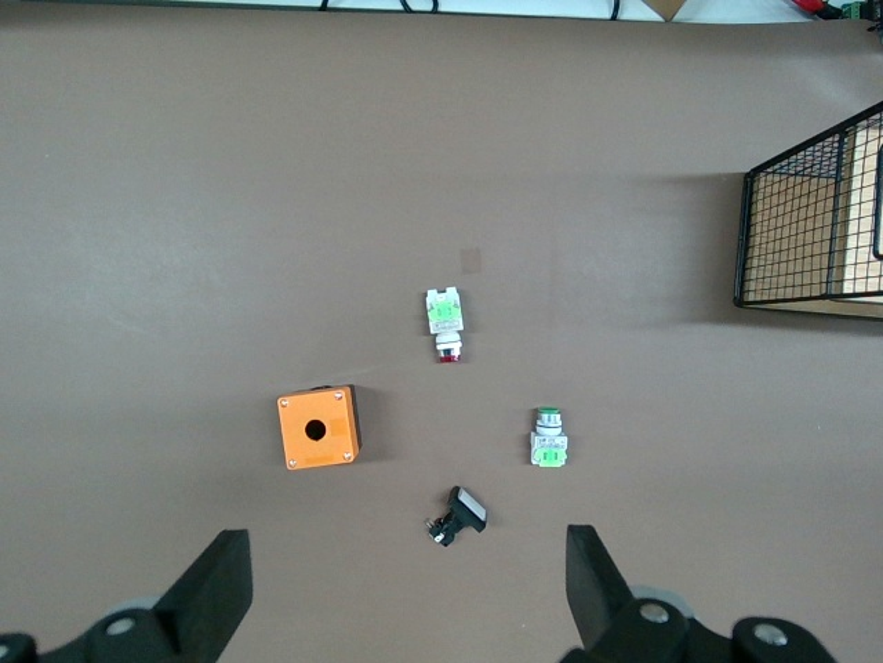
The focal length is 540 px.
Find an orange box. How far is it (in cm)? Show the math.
Position in the image: (318, 417)
Edges: (315, 389), (324, 464)
Apparent size = sqrt((324 - 315)**2 + (464 - 389)**2) = 76 px
True size ~ 7.9 cm
Depth = focal length * true size / apparent size = 540 * 7.9 / 76 = 56.1 cm
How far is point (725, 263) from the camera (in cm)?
62.1
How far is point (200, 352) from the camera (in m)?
0.615
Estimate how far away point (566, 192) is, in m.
0.616
